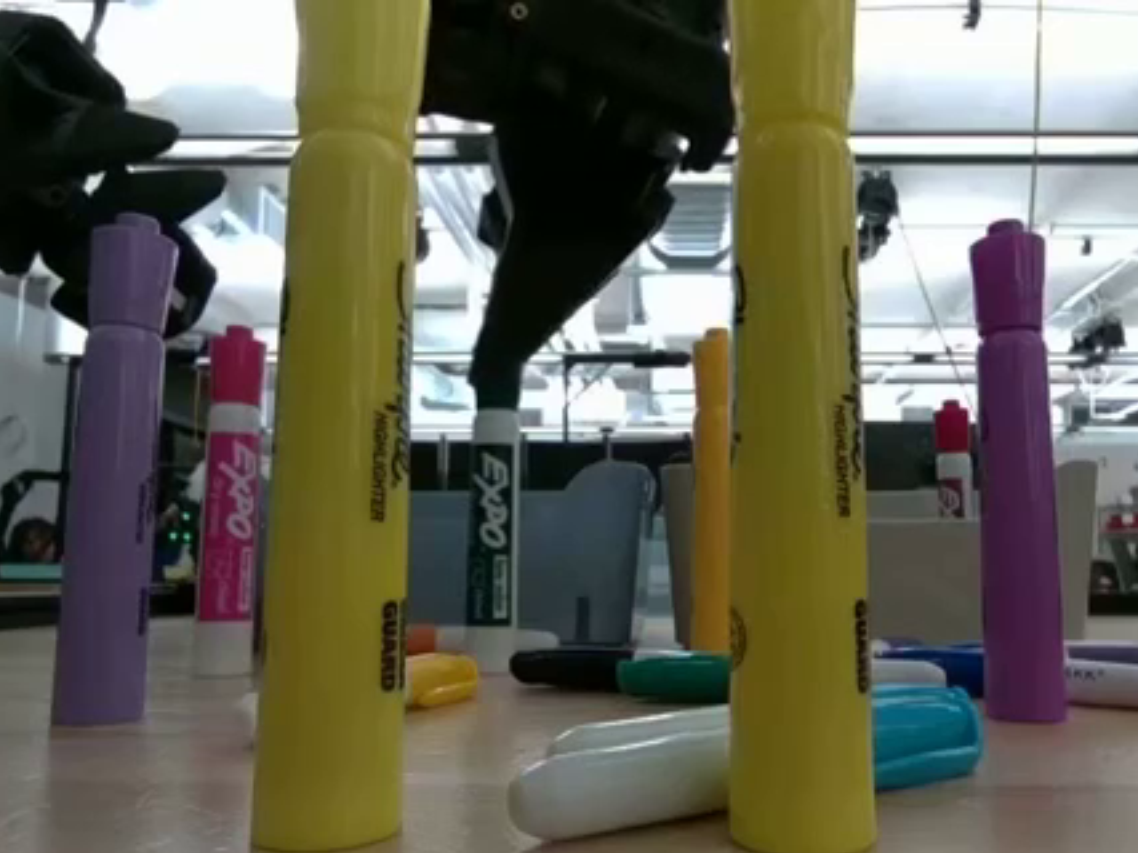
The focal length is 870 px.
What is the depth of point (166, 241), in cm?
42.6
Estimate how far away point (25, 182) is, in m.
0.32
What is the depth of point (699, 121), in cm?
24.3
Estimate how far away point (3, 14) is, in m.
0.38
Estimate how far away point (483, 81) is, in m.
0.32
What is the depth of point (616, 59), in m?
0.24
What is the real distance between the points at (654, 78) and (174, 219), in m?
0.23
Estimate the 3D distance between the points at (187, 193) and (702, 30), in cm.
21.3
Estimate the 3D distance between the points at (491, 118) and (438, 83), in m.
0.03
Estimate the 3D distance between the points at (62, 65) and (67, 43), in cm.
0.9
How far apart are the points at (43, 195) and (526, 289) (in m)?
0.23
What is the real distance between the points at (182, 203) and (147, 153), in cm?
2.5
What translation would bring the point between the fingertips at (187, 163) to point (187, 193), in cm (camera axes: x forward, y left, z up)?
1.0, 0.5, -0.8
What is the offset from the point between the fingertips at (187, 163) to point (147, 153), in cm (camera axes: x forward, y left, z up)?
-1.3, 0.8, -0.1
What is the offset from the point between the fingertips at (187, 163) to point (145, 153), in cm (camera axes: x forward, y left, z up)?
-1.3, 0.9, -0.1
